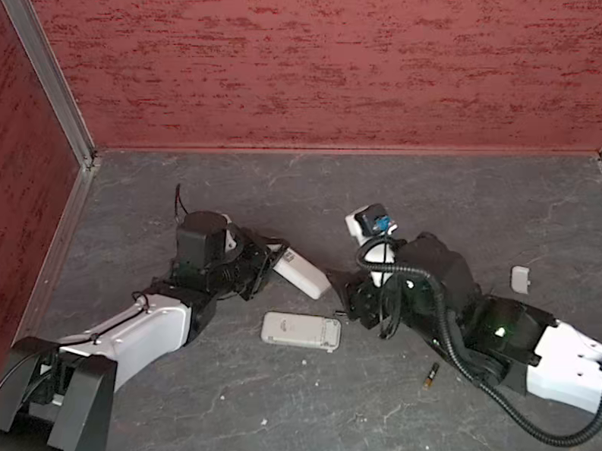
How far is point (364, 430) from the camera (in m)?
0.856
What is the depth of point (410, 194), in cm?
116.9
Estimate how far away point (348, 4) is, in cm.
97.9
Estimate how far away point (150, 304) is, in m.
0.625
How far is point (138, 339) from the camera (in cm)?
56.3
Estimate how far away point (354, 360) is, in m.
0.932
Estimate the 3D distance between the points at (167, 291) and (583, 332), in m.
0.467
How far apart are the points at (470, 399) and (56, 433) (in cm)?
64.3
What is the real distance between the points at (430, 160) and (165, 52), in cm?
60.1
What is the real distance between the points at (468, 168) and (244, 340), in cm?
61.9
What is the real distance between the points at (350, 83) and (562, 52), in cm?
41.6
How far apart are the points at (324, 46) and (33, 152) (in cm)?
59.6
